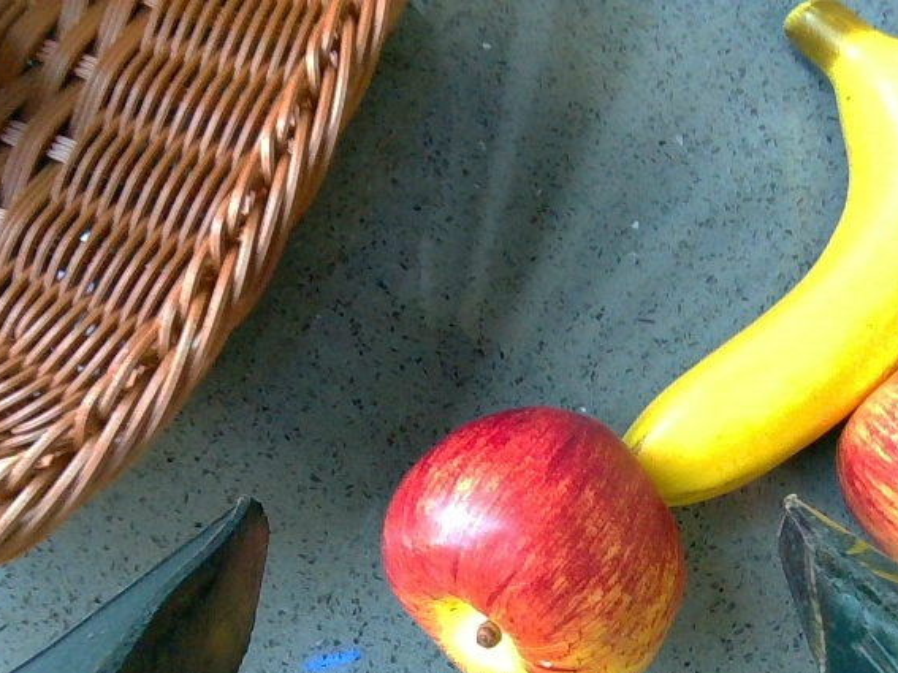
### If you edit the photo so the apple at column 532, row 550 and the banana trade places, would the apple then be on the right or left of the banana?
right

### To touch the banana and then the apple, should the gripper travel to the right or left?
left

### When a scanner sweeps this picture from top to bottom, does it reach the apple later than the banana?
yes

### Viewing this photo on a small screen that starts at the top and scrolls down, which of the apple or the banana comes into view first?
the banana

